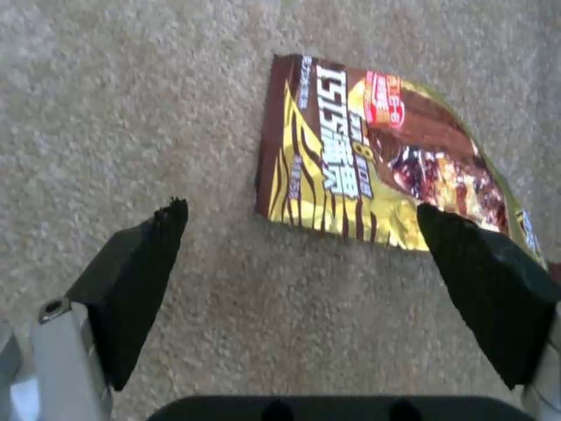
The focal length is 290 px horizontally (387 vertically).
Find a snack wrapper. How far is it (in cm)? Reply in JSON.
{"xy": [374, 176], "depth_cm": 14.8}
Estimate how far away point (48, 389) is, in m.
0.056
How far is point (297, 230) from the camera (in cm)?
15.2
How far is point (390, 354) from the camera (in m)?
0.152
